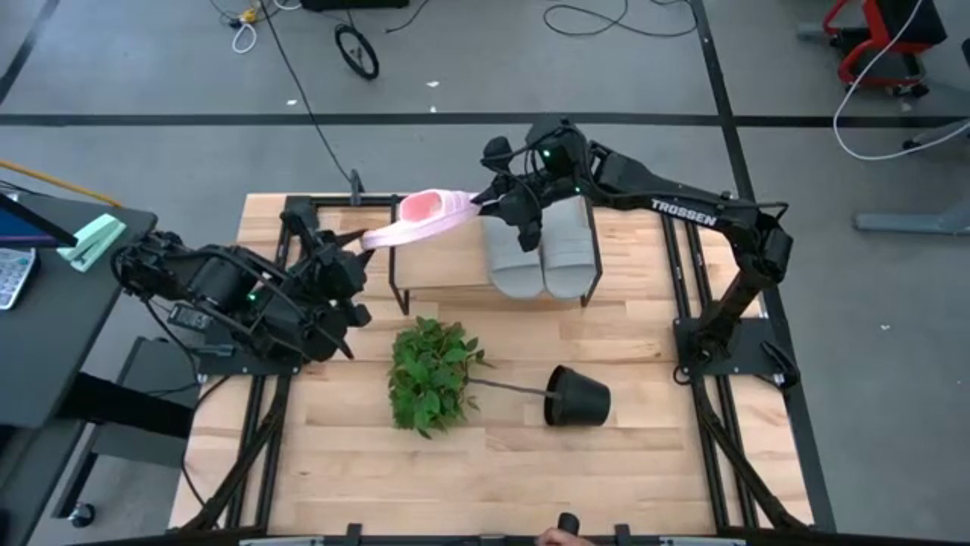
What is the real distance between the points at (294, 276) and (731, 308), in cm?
70.5
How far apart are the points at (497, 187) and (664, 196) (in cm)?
25.4
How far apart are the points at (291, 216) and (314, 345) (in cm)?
17.4
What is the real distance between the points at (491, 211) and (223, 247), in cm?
42.3
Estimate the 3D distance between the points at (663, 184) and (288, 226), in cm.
51.6
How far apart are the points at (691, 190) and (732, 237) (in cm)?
8.6
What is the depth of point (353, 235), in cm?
67.4
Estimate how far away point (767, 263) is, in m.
0.68
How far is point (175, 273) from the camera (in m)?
0.54
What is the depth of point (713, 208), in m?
0.67
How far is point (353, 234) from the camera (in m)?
0.67
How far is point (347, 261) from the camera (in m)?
0.58
